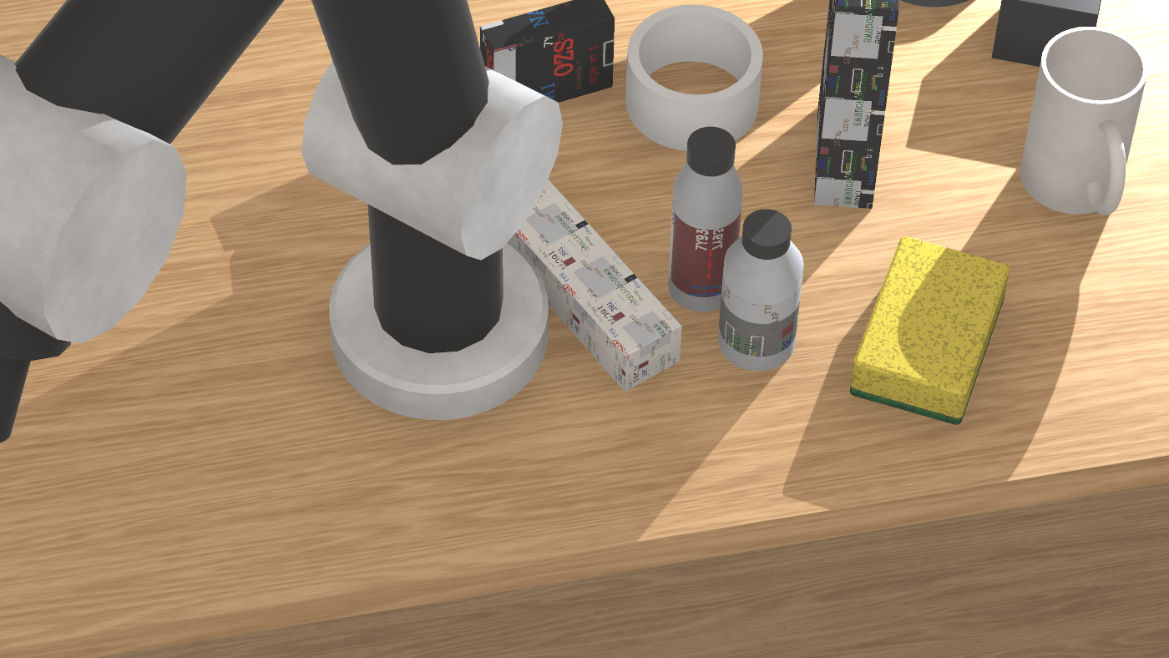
does the camera sit more than 0.95 metres from pixel 408,336
(yes/no)
Yes

Is the box near 598,293 less than 0.9 metres out from the lens? (yes/no)
No

Find the real distance, not the image one, between pixel 213,555 and the box near 598,293. In m, please. Round it.
Approx. 0.3 metres

